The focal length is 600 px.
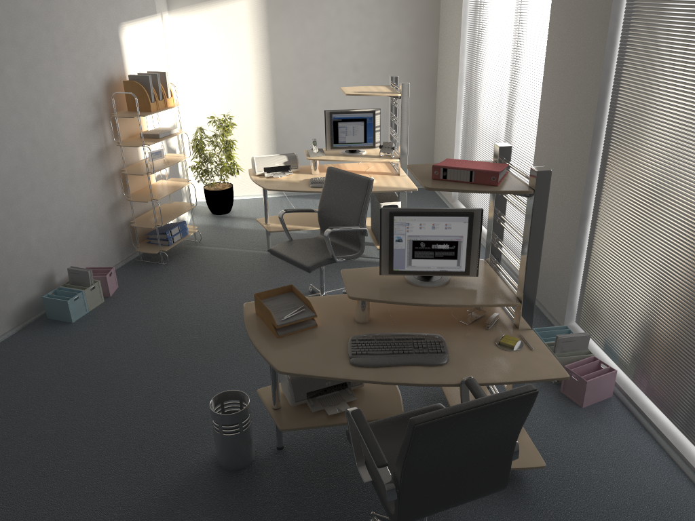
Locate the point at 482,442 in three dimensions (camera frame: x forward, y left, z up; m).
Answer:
(2.19, -0.49, -0.66)

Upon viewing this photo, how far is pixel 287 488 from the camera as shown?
122 inches

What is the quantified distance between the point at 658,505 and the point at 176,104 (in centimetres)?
482

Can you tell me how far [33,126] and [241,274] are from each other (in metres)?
2.02

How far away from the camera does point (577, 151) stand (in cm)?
402

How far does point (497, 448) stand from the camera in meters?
2.26

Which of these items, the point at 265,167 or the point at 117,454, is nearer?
the point at 117,454

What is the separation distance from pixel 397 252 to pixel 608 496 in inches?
63.4

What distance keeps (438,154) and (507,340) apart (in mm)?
4698

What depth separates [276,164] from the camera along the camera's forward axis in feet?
18.6

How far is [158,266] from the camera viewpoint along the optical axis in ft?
18.4

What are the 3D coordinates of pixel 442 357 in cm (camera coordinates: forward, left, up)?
(282, -45, -45)

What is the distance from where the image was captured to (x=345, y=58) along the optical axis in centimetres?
689

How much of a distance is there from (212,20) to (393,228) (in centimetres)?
457

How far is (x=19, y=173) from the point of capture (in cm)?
445

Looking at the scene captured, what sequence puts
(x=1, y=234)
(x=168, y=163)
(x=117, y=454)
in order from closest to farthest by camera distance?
(x=117, y=454)
(x=1, y=234)
(x=168, y=163)

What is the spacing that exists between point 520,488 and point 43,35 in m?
4.49

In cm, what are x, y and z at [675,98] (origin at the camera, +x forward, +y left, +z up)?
(313, -171, 84)

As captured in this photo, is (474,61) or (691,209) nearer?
(691,209)

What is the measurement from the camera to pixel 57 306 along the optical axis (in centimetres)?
466

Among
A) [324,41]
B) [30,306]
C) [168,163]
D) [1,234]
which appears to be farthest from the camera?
[324,41]

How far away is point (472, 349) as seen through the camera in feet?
9.55
